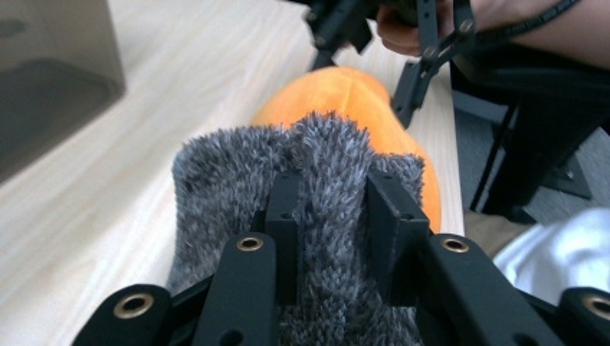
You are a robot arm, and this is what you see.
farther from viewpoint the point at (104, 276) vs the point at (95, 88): point at (95, 88)
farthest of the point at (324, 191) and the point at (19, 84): point at (19, 84)
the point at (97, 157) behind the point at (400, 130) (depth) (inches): 3
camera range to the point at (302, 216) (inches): 4
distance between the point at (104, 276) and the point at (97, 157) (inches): 4
